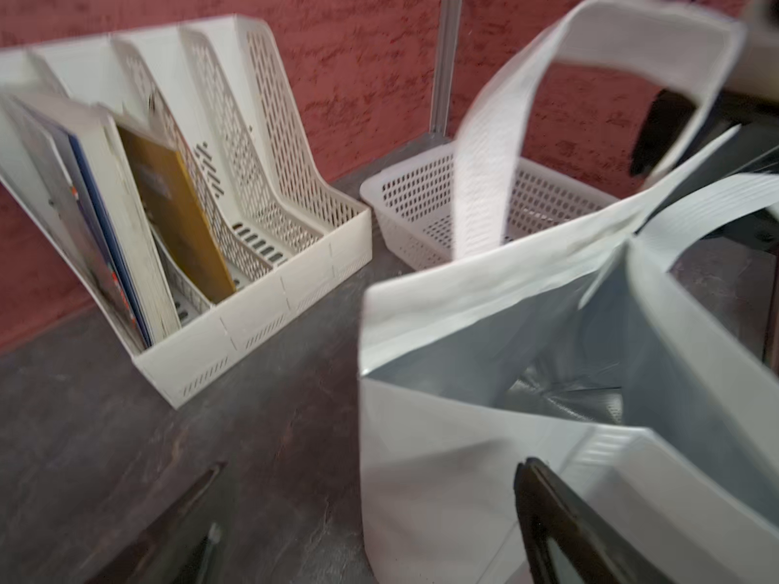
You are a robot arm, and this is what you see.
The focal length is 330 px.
the yellow book approach depth from fingertips = 257 millimetres
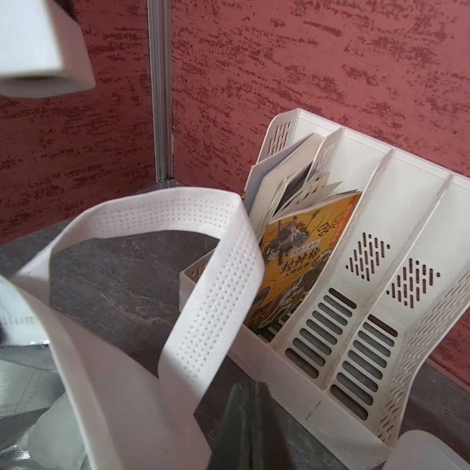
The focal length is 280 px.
the book located at column 302, row 233 approach depth from fingertips = 248 millimetres
